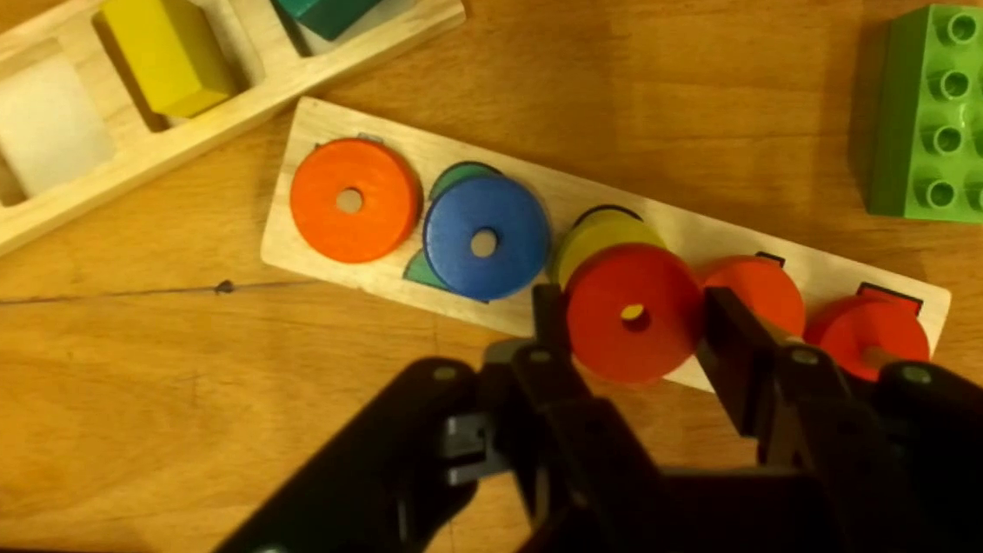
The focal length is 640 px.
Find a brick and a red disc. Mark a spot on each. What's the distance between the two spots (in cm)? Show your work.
Brick: pixel (956, 113), depth ≈ 19.1 cm
Red disc: pixel (633, 286), depth ≈ 15.8 cm
Gap across the image ≈ 11.4 cm
Depth gap = 19.1 - 15.8 = 3.3 cm
Distance = √(gap across the image² + depth gap²) = √(11.4² + 3.3²) = 11.9 cm
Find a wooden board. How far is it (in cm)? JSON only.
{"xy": [691, 235], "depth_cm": 20.8}
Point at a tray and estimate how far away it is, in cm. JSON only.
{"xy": [136, 163], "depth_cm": 19.4}
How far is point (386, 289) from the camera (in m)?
0.207
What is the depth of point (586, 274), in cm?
15.8
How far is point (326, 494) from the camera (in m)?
0.088
